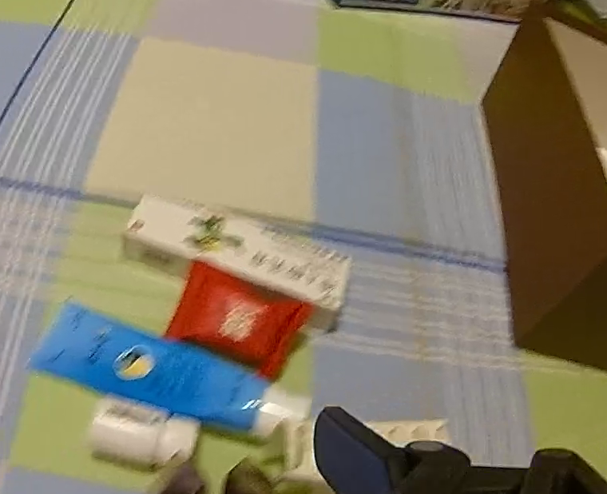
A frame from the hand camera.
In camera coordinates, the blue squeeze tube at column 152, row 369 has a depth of 11.2 inches.
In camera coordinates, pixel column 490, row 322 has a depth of 14.9 inches.
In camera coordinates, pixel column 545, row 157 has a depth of 15.0 inches.
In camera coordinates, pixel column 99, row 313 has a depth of 12.0 inches.
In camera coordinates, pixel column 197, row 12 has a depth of 19.1 inches.
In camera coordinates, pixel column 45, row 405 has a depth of 10.4 inches.
